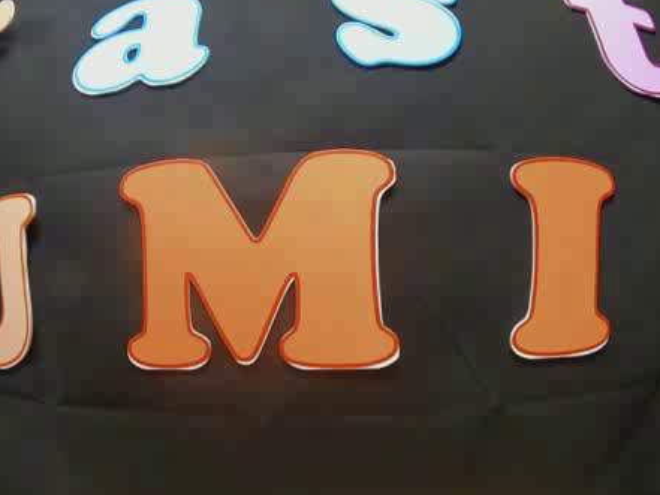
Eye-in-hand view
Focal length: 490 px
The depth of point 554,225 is 24.0 inches.
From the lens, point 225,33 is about 26.8 inches away.
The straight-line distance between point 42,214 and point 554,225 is 28.7 inches.
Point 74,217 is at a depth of 24.8 inches.
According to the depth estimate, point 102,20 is 27.9 inches from the camera.
